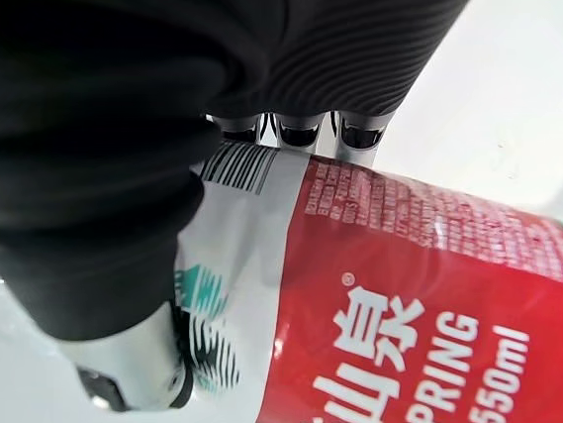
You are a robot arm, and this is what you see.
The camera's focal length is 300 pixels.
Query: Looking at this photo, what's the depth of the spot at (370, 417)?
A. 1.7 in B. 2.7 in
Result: B
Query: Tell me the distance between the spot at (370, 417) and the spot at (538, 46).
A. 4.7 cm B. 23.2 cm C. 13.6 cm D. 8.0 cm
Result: B
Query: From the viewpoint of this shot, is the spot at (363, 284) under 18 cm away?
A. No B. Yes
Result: B
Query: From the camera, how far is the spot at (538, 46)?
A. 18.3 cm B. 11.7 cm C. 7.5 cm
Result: A
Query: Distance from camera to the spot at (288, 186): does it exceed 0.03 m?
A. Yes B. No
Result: A
